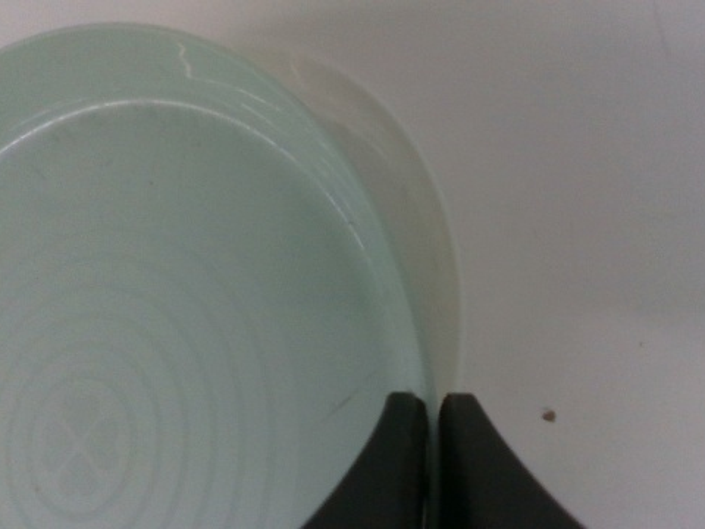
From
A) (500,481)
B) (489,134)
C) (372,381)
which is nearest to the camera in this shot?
(500,481)

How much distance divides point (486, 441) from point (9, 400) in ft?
0.435

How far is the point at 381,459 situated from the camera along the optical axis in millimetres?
91

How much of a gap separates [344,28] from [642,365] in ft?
0.428

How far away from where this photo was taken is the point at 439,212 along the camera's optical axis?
0.588ft

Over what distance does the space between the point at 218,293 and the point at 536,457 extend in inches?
3.39

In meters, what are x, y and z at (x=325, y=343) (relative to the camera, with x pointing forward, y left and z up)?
(0.156, 0.006, -0.018)

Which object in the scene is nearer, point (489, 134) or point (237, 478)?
point (237, 478)

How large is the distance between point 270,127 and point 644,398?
0.116 meters

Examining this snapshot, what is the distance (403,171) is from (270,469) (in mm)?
87

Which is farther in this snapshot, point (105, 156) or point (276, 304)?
point (105, 156)

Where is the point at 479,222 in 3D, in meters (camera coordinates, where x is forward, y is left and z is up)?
(0.175, -0.034, 0.011)

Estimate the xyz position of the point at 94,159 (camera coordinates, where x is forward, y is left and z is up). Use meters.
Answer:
(0.180, 0.068, 0.028)

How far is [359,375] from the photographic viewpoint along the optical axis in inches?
6.06

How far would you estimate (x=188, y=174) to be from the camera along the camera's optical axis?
17.1cm

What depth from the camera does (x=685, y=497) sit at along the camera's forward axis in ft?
0.465

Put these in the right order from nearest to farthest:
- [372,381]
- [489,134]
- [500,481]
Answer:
[500,481] < [372,381] < [489,134]

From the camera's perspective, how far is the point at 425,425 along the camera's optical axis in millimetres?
103

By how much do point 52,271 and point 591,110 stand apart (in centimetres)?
14.5

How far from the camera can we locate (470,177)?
0.588ft

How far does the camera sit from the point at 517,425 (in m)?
0.160

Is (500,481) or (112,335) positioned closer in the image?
(500,481)

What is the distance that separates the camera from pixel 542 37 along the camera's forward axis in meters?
0.179
